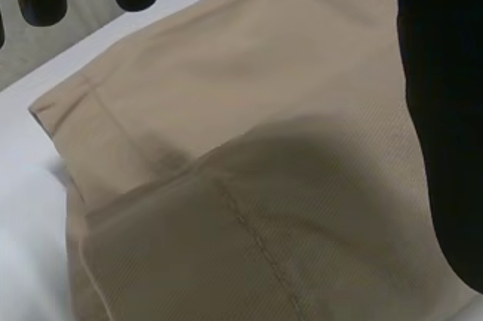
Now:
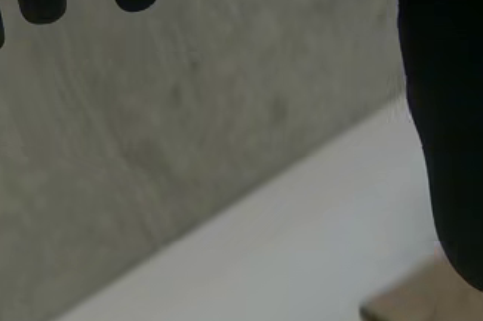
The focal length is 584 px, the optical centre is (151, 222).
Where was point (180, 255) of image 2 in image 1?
[112, 32]
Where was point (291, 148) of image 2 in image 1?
out of view
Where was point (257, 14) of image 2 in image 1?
out of view
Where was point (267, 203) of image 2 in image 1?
out of view
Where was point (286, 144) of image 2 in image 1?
out of view
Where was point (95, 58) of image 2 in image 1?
out of view
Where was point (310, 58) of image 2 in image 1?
out of view
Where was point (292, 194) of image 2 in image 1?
out of view
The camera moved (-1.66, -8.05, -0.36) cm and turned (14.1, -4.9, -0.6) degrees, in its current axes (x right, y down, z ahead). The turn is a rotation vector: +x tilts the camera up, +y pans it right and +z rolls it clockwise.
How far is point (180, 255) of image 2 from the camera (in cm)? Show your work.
Same point in image 1: (112, 32)
Lens distortion: small
With the camera's turn undone = (112, 32) rotated by (-14.1, 4.9, 0.6) degrees = (164, 182)
Shift in y = 182 - 255 = -73 px
Pixels from centre = 182 - 222 = -40 px
Depth = (focal length * move down - pixels from centre * move ahead) / shift = (584 * (-8.05) - (-40) * (-0.36)) / (-73) = (-4701.2 - 14.4) / (-73) = -4715.6 / (-73) = 64.6 cm
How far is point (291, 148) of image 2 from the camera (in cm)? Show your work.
Same point in image 1: out of view, so can't triangulate
Estimated depth ≈ 73.3 cm
